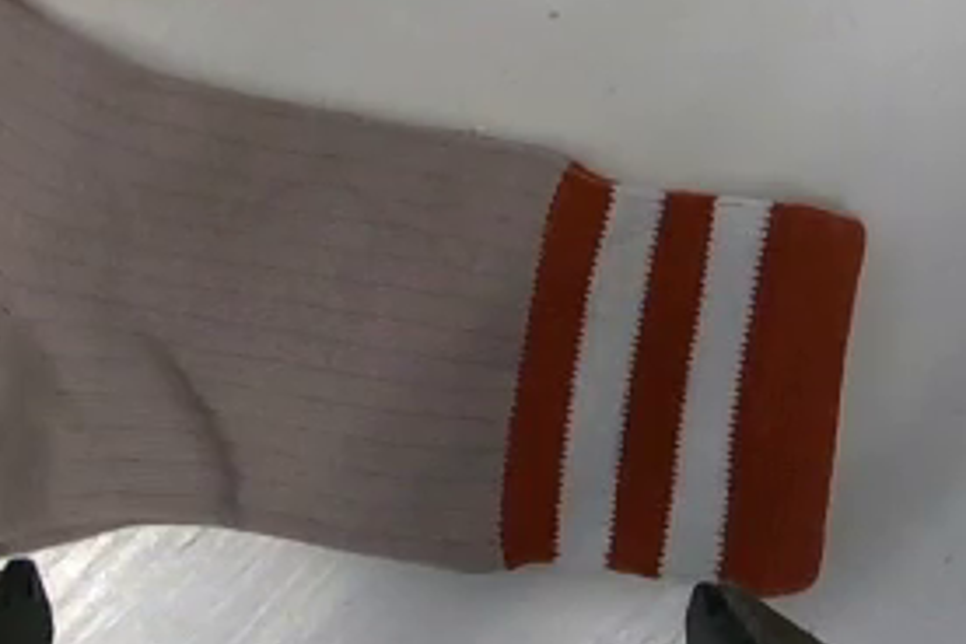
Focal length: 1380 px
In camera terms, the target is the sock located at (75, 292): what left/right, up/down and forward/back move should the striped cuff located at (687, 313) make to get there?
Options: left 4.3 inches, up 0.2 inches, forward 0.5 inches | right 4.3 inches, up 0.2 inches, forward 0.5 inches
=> left 4.3 inches, up 0.2 inches, forward 0.5 inches
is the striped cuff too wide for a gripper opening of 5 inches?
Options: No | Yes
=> No
